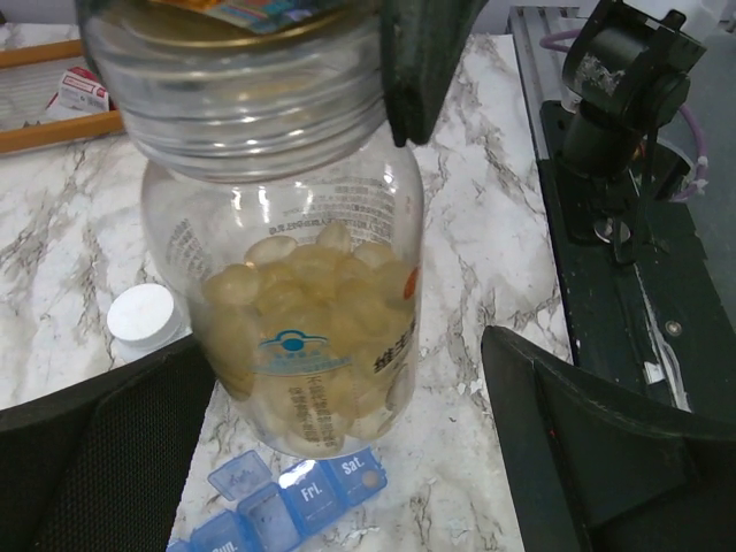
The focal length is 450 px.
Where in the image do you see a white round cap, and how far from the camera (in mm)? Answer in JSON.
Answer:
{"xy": [144, 314], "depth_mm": 258}

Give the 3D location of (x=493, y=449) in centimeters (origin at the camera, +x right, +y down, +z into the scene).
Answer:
(8.1, 11.1, 29.9)

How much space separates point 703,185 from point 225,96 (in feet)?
1.65

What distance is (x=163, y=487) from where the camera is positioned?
108 mm

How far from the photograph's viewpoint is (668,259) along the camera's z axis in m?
0.38

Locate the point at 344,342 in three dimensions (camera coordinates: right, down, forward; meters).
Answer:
(-0.005, 0.010, 0.076)

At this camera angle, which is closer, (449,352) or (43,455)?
(43,455)

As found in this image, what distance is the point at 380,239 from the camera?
69 mm

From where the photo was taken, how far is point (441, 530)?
0.892 ft

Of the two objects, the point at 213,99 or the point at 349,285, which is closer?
the point at 213,99

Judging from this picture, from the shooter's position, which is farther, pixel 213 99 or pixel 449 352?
pixel 449 352

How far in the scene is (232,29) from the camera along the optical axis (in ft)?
0.16

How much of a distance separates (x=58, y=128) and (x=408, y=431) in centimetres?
45.2

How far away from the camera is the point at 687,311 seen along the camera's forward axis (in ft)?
1.15

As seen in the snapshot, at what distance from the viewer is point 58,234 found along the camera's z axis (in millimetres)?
409

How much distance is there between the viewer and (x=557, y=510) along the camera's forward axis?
93 mm

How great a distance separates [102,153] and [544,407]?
51.7 cm

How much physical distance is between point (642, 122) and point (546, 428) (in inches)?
13.24
